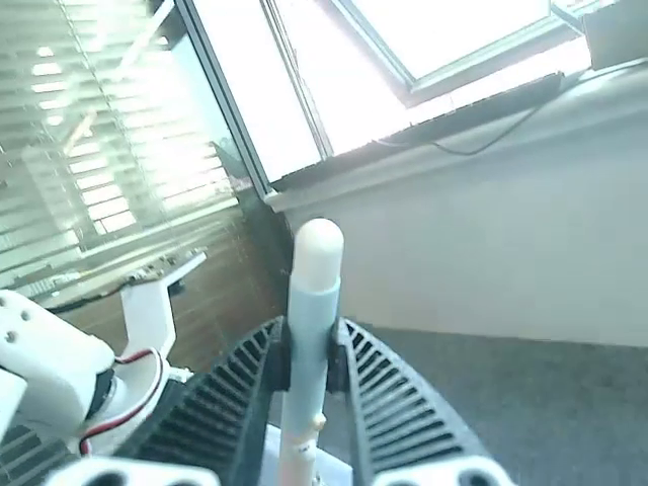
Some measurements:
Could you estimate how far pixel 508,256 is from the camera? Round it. 21 in
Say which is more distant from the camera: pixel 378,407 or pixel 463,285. pixel 463,285
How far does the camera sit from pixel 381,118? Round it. 38 in
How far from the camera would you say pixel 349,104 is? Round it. 36 in
